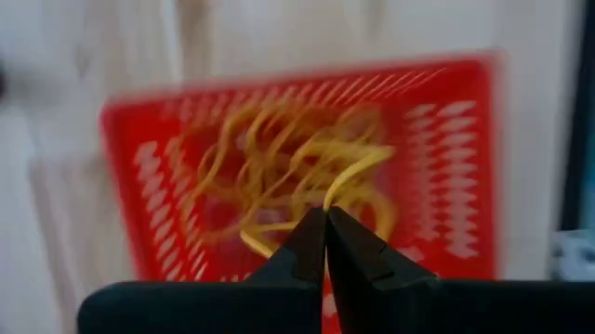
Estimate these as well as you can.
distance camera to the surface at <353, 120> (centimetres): 16.9
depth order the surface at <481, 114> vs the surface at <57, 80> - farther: surface at <481, 114>
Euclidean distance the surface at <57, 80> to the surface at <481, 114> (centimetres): 23.5
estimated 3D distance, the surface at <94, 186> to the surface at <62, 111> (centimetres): 4.2
